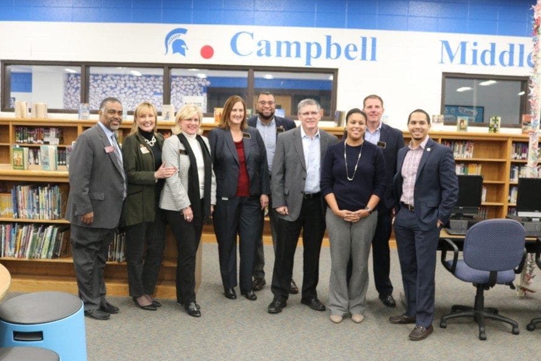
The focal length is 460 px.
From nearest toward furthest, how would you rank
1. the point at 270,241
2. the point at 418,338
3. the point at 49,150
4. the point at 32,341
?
the point at 32,341, the point at 418,338, the point at 49,150, the point at 270,241

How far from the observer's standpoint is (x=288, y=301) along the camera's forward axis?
4171 millimetres

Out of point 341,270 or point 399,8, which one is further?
point 399,8

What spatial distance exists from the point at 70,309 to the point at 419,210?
2418mm

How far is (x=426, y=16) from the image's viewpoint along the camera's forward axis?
7.12 m

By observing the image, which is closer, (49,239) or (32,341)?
(32,341)

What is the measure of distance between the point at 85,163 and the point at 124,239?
3.13ft

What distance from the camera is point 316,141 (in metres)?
3.89

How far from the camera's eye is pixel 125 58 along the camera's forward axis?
7171 millimetres

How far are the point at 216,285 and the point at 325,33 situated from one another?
435 centimetres

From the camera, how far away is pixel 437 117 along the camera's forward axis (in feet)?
22.9

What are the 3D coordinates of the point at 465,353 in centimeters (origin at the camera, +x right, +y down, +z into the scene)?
(137, 122, 326)

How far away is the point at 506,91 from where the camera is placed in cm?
744

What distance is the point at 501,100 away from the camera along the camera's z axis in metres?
7.34

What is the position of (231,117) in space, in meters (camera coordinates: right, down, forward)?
(-0.33, -0.53, 3.94)

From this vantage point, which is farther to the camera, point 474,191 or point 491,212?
point 491,212

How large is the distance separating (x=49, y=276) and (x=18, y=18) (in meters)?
4.89

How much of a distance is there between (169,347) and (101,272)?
0.98 metres

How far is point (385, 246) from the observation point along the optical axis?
4138mm

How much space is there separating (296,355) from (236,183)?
58.5 inches

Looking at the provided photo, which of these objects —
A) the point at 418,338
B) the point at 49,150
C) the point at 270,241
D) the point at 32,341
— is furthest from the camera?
the point at 270,241

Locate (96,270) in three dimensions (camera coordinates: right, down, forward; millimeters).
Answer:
(-1372, 709, 3681)

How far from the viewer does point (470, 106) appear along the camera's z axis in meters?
7.49
